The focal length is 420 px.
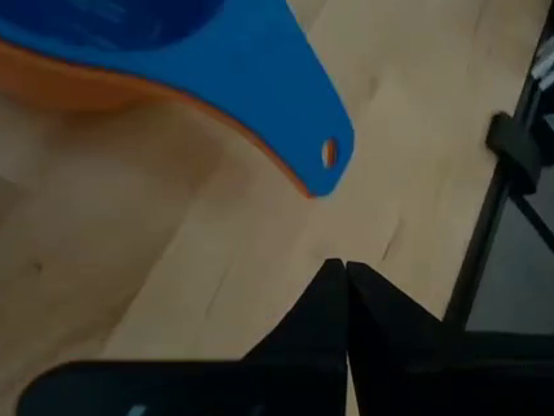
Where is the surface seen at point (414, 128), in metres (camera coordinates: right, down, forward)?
(0.076, -0.043, 0.225)

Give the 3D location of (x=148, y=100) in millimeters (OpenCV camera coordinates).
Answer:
(-46, -39, 155)

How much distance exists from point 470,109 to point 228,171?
0.169m

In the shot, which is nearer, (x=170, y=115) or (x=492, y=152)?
(x=170, y=115)

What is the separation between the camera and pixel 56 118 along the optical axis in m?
0.140

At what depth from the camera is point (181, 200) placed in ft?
0.522

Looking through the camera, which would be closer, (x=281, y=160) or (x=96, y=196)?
(x=281, y=160)

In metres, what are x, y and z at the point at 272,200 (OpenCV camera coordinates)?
(-0.002, -0.003, 0.178)

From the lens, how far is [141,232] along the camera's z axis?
15.1cm

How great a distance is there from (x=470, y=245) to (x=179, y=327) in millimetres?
176

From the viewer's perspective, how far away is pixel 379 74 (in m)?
0.214

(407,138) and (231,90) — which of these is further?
(407,138)

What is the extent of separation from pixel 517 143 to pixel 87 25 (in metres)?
0.250

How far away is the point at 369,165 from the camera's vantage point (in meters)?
0.206

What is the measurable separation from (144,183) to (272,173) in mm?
52

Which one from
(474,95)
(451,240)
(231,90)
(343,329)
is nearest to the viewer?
(343,329)

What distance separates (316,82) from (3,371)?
0.417 feet

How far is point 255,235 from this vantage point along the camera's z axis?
173 mm

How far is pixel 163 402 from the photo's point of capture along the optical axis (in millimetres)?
35

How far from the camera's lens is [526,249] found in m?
0.274

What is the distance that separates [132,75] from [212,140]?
7.0 centimetres

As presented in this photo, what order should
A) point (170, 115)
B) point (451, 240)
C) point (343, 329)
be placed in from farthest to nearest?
point (451, 240), point (170, 115), point (343, 329)

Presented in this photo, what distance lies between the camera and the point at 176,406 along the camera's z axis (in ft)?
0.116
